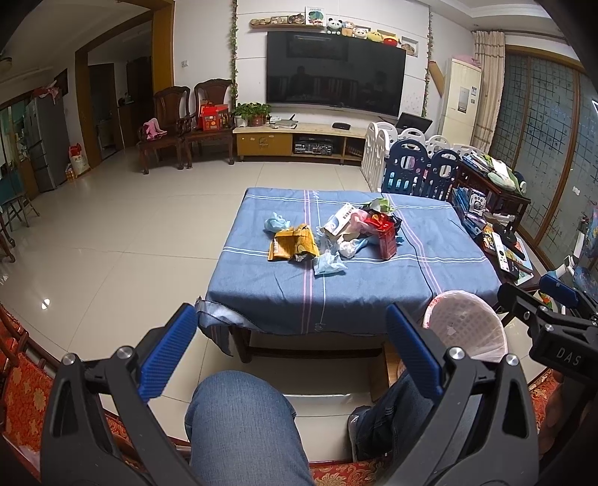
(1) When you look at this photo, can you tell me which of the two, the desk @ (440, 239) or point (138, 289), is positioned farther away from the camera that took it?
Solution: point (138, 289)
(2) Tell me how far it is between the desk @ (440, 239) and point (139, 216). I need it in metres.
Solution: 2.045 m
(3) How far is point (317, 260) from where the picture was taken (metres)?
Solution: 0.580 m
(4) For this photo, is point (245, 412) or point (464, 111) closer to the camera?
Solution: point (245, 412)
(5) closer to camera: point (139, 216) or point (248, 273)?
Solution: point (248, 273)
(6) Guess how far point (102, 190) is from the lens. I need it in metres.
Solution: 2.123 m
